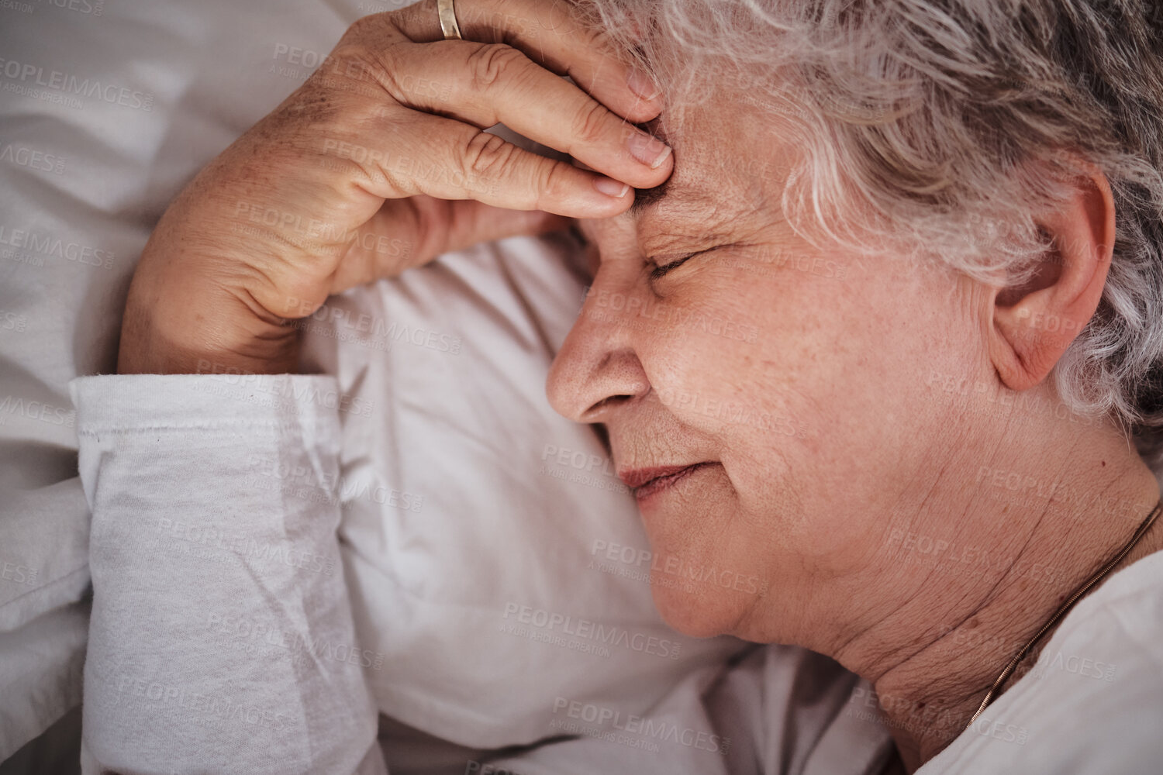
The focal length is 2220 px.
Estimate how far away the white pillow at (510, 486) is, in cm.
77.1
